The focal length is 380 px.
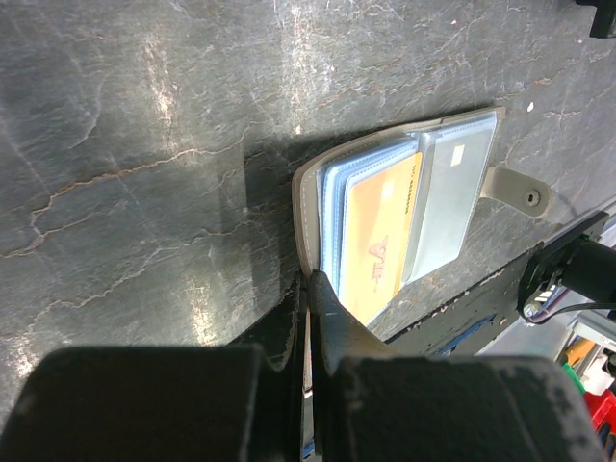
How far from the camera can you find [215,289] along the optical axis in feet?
0.491

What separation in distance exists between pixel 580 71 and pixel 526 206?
130 millimetres

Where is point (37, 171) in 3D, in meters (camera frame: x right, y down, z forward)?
(-0.071, -0.016, 0.096)

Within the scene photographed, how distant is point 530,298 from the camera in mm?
423

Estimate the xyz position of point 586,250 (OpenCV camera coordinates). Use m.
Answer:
(0.308, 0.021, 0.421)

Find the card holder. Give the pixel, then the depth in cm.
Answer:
(457,183), 20.9 cm

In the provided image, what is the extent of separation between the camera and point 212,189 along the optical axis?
12.9 cm

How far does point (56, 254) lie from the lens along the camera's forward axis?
10.8 cm

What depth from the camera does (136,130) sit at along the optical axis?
10.6 centimetres

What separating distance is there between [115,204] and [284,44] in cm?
7.3

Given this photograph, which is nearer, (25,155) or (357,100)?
(25,155)

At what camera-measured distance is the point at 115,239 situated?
0.382ft

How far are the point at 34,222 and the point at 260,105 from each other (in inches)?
2.94

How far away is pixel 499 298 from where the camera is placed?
380mm

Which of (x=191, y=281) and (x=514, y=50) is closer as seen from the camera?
(x=191, y=281)

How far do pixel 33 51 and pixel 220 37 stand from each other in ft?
0.153

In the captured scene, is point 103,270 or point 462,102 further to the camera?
point 462,102

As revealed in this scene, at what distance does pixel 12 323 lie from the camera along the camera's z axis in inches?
4.29
